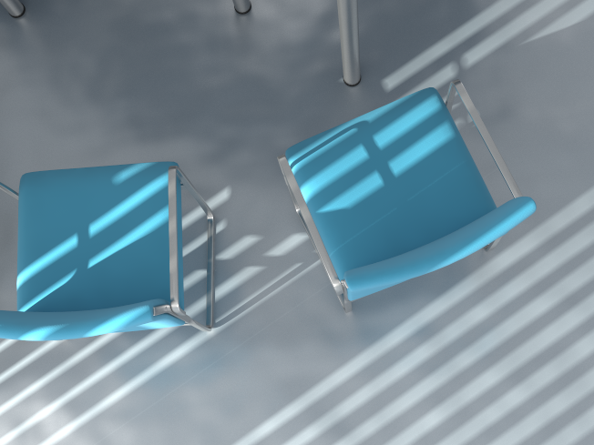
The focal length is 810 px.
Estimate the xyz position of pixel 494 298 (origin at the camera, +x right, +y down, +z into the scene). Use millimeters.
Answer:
(624, 239, 2562)

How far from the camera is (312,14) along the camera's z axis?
2866 millimetres

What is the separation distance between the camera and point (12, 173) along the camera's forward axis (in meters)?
2.82

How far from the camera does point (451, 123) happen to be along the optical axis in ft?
7.54

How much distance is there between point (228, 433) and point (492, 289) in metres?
0.95

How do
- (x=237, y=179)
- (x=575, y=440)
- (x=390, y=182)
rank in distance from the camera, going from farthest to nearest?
(x=237, y=179) > (x=575, y=440) > (x=390, y=182)

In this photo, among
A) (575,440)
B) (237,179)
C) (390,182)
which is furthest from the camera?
(237,179)

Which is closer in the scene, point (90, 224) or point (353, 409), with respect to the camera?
point (90, 224)

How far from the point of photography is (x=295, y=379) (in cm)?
256

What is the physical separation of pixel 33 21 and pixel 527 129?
1.81 m

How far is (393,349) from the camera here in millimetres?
2551

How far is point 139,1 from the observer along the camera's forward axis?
2.94 m

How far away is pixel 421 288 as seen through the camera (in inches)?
102

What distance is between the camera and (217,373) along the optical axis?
258 cm

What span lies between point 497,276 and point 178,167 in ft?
3.55

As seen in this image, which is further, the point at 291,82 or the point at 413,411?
the point at 291,82

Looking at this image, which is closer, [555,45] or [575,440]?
[575,440]

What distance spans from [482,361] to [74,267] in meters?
1.27

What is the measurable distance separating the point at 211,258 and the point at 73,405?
2.12 ft

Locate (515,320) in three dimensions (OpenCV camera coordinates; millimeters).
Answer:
(684, 308, 2539)

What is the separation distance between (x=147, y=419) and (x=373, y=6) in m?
1.60

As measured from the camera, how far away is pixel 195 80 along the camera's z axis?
2.84 m

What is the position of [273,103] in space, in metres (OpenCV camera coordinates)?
(-0.08, -0.41, 2.79)
